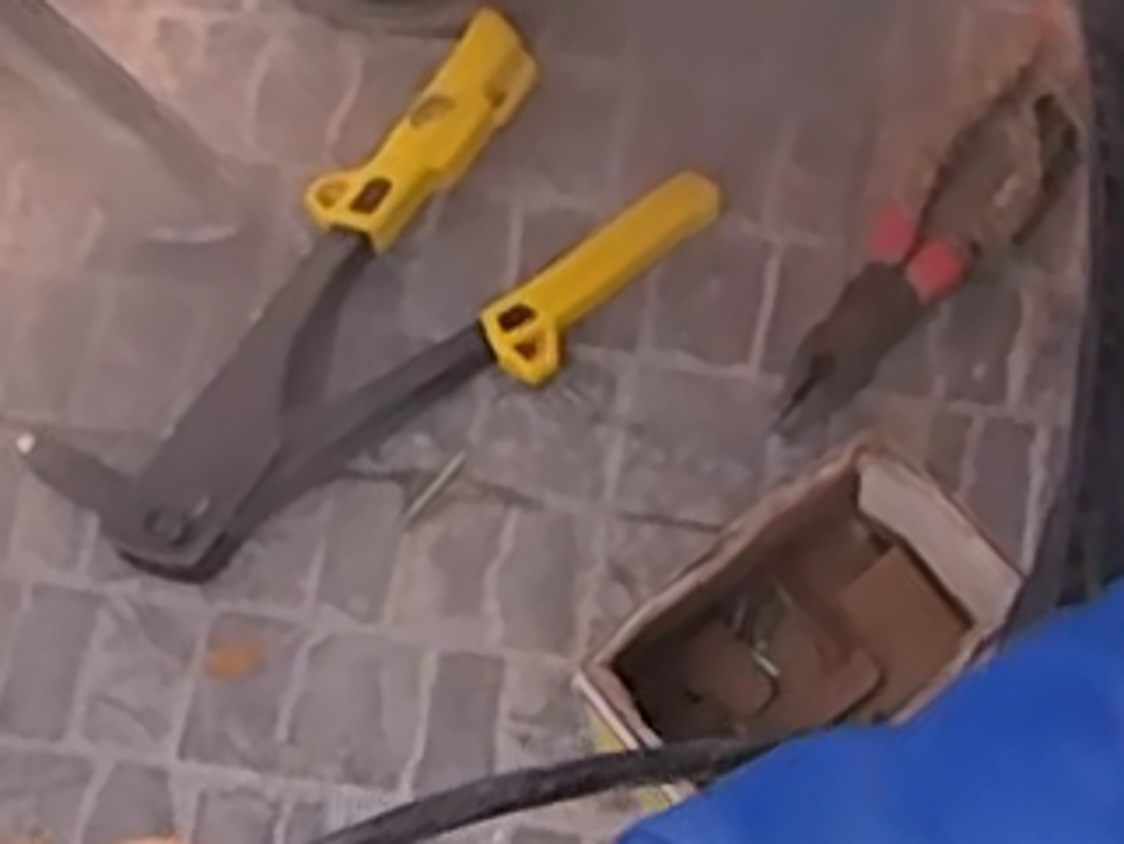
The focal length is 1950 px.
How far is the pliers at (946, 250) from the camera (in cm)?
74.9
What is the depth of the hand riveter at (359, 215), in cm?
73.1
